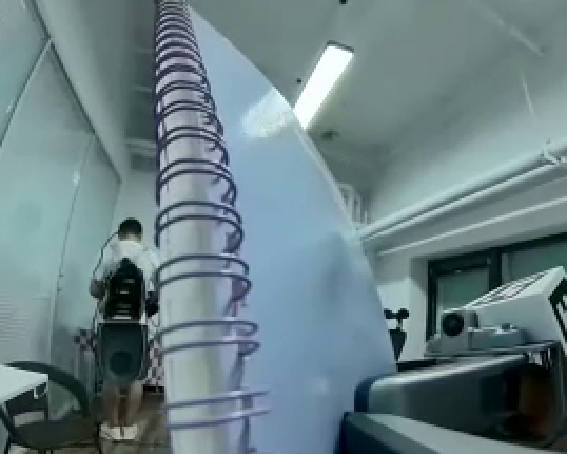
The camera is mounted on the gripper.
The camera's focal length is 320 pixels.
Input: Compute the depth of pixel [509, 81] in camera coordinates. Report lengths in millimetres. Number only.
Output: 2141
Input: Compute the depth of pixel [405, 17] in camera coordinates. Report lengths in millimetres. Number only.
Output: 2123
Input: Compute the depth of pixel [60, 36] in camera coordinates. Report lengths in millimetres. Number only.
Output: 1517
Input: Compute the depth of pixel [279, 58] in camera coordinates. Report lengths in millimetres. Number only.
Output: 2847
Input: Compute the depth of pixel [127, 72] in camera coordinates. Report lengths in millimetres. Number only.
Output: 2761
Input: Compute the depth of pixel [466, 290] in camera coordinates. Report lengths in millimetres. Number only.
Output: 2839
